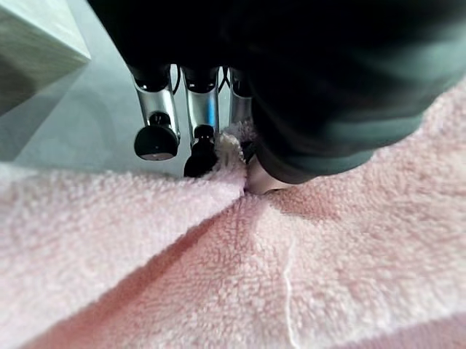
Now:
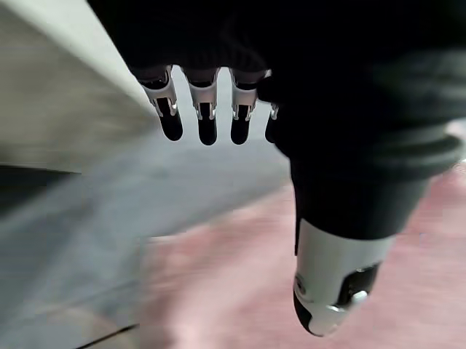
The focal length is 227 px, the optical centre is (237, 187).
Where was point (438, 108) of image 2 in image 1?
on the gripper
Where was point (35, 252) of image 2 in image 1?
out of view
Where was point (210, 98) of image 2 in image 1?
moved
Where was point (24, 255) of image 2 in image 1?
out of view
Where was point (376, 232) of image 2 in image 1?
on the gripper
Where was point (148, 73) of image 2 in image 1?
on the gripper
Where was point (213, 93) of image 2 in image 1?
moved
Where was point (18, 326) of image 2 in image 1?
out of view
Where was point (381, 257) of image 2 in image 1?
moved
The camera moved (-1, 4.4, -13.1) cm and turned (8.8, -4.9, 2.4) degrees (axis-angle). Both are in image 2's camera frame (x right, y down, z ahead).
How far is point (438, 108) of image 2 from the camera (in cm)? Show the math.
In image 1: it moves with the camera, so can't triangulate
Estimated depth: about 5.5 cm
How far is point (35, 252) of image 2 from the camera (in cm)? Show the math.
In image 1: out of view, so can't triangulate
Estimated depth: about 35.2 cm
